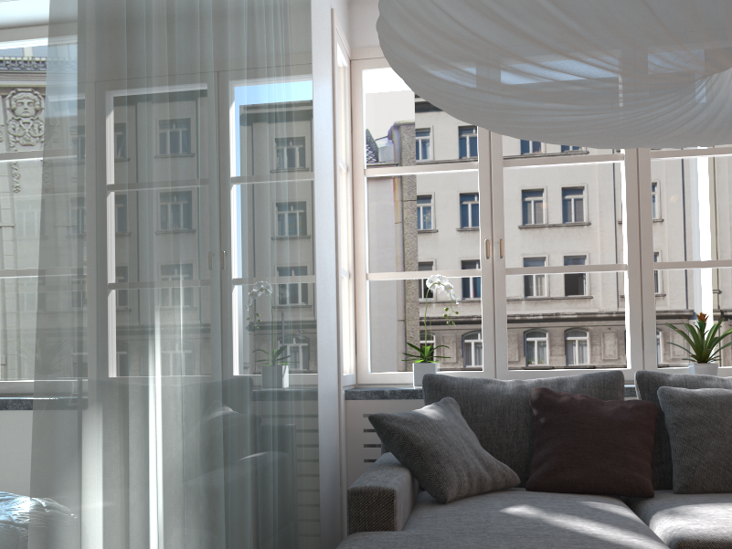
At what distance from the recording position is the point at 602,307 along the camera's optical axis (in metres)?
56.4

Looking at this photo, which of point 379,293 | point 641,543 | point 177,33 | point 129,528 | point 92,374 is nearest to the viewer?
point 92,374

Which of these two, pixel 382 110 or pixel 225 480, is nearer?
pixel 225 480

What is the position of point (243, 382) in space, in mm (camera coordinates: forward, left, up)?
(2120, 325, -286)

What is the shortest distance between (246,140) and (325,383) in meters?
1.30

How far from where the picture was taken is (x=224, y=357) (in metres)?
1.97

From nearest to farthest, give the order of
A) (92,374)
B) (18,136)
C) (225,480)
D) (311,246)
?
1. (18,136)
2. (92,374)
3. (225,480)
4. (311,246)

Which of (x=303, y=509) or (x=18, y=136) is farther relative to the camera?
(x=303, y=509)

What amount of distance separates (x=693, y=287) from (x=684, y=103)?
55.9 meters

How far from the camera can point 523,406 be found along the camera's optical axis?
3.26 metres

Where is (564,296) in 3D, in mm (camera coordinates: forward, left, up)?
(57712, -13994, -1599)

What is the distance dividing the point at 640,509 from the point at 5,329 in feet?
8.06

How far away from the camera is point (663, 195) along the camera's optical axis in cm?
5511

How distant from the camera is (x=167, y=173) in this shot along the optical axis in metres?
1.66

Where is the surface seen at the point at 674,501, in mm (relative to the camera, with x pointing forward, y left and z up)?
(2805, -1077, -791)

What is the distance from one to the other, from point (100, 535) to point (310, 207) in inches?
76.6

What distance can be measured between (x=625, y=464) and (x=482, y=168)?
168cm

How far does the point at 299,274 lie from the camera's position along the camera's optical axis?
2.85 metres

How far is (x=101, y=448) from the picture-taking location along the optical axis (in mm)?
1303

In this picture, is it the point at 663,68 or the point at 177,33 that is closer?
the point at 663,68

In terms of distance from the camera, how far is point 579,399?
10.4 ft

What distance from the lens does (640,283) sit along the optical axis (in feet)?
12.8

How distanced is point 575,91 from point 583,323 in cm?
5734
